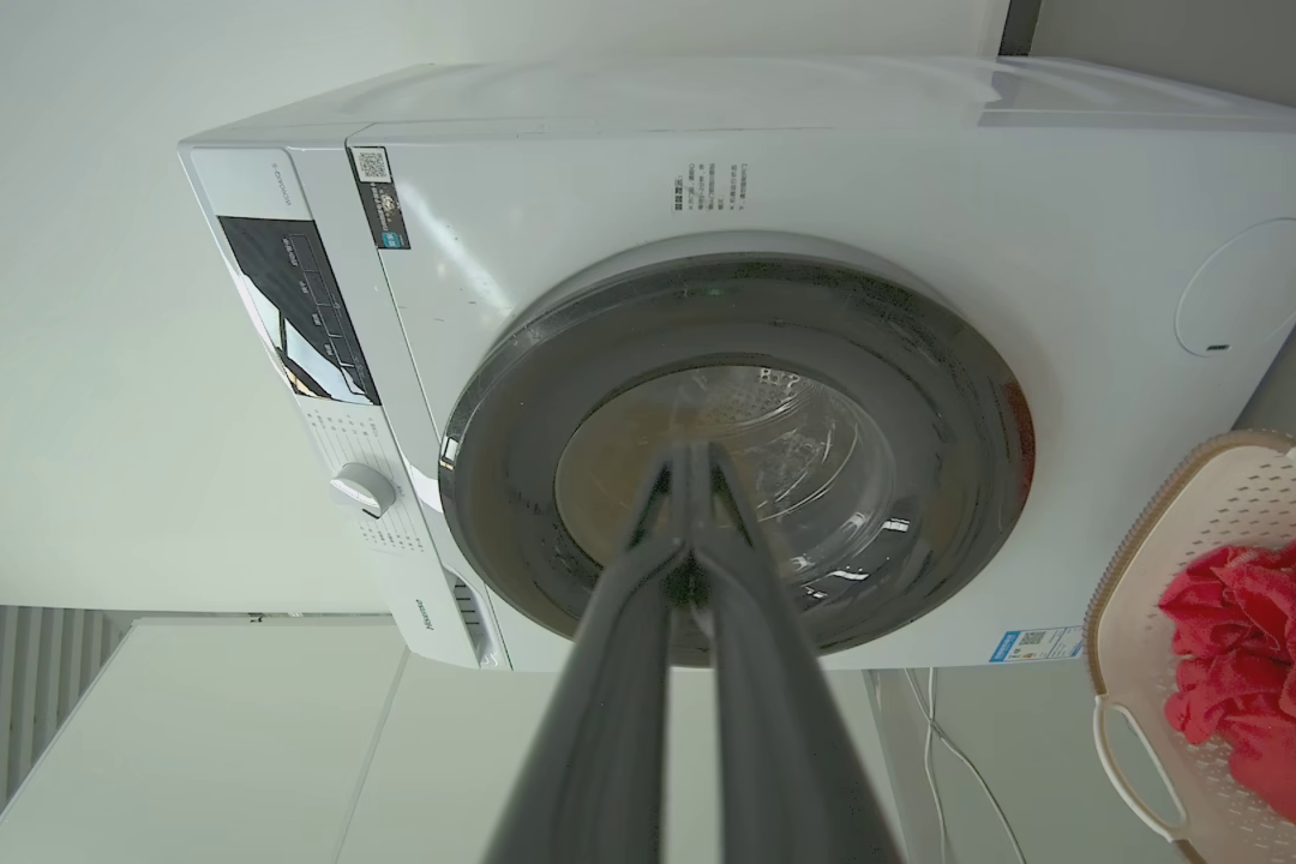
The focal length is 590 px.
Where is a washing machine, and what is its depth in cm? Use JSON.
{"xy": [1073, 232], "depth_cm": 40.7}
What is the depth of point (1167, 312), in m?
0.445
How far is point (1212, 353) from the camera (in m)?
0.468
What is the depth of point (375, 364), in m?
0.471
